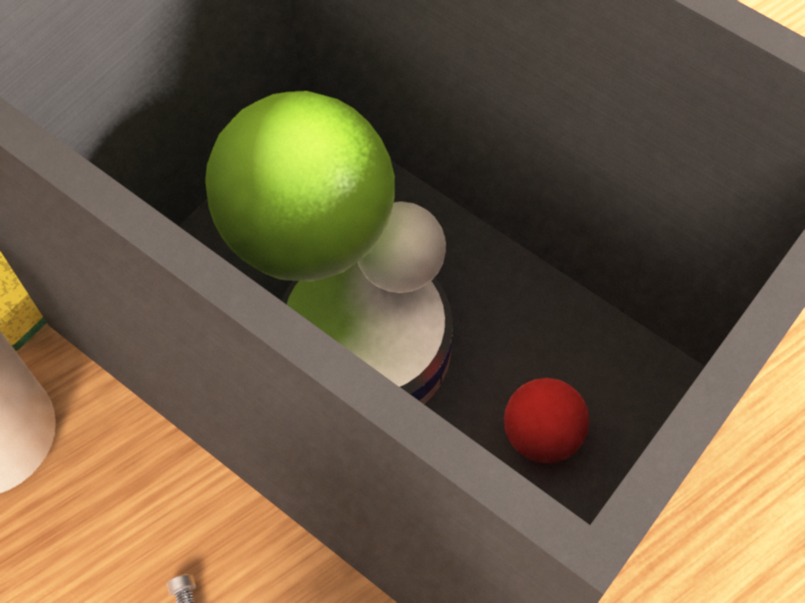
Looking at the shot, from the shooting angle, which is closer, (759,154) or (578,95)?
(759,154)

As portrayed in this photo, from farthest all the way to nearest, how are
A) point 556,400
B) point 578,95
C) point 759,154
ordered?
point 556,400 > point 578,95 > point 759,154

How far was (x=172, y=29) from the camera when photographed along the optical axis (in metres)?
0.499

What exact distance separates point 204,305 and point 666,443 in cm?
14.4

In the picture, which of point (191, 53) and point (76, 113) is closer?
point (76, 113)

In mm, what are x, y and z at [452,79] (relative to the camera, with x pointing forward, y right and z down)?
(523, 23, -103)

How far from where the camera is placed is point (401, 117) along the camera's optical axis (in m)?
0.580

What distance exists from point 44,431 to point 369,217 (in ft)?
0.635

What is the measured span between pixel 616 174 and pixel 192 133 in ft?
0.693

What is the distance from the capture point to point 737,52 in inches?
15.45

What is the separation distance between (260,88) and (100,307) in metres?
0.183

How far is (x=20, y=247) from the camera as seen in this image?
47.5cm

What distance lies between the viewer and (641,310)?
0.566 meters

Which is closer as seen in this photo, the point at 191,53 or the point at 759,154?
the point at 759,154

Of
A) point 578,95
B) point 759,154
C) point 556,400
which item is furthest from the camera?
point 556,400

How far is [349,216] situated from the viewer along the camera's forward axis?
465 millimetres

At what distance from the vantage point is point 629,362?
0.568 meters

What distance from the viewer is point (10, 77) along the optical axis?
43.2 centimetres

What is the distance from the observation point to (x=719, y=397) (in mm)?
326

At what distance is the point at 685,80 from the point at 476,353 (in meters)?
0.197

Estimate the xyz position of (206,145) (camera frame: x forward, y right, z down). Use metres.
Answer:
(0.580, -0.101, -0.080)

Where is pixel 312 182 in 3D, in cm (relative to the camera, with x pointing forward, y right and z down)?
(45.5, -3.6, -4.8)

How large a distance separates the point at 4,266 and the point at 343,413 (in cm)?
29.4
